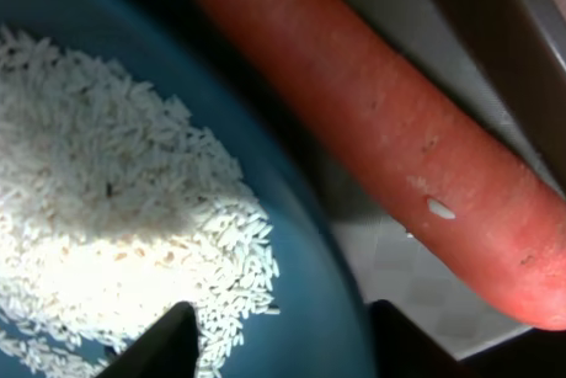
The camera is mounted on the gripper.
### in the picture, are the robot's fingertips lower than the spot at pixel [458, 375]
no

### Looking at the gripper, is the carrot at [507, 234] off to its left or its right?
right

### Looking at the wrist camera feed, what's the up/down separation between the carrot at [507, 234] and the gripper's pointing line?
up by 3 cm

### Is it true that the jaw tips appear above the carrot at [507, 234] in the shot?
no

